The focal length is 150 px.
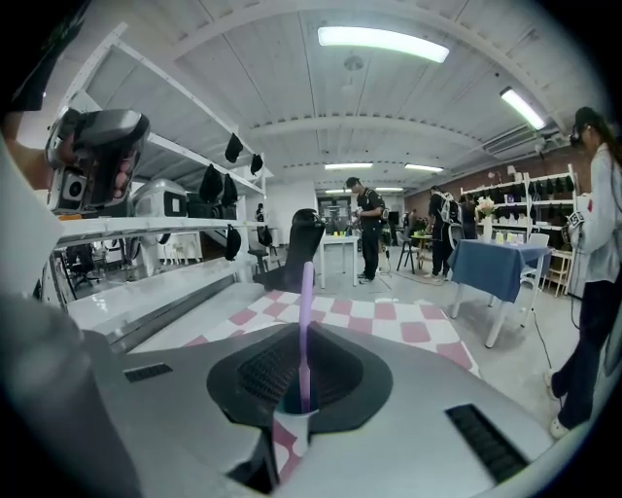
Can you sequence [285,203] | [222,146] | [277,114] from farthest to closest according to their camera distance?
1. [285,203]
2. [277,114]
3. [222,146]

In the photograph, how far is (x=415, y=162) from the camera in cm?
356.6

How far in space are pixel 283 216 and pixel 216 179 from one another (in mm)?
4261

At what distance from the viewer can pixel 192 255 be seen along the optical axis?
289.4 cm

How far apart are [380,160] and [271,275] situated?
4.275 m

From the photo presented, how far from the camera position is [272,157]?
3.268 metres

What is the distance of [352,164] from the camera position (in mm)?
3245

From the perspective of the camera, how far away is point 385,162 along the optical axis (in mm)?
3779

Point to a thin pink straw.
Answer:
(304,320)

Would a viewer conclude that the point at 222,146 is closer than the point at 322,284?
Yes

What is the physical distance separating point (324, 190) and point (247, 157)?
3.492 m

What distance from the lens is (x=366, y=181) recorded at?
4.832 metres

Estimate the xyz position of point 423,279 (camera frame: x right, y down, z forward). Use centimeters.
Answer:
(188.1, 54.4, 207.5)

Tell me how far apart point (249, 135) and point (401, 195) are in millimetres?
5626

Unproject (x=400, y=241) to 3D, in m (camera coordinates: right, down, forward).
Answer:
(1.860, -0.113, 2.752)

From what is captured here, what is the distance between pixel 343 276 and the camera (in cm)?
264.3

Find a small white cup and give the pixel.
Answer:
(291,419)

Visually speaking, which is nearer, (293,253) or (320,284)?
(293,253)

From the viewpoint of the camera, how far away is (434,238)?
1971 mm
